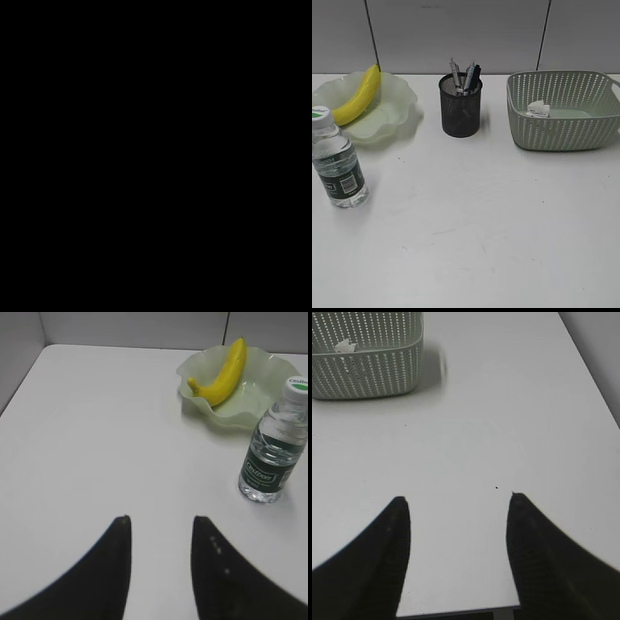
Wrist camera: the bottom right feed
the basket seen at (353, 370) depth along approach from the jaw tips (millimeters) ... 342
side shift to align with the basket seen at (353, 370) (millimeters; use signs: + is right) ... -138
